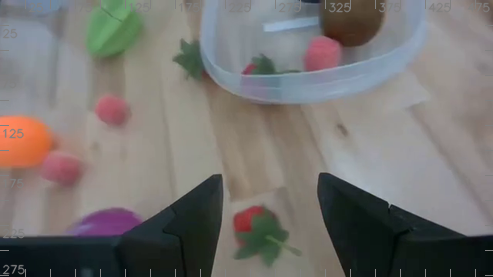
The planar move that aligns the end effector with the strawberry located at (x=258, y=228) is 0.4cm left and 4.8cm down.
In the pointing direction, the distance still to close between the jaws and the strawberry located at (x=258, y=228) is 2.8cm.
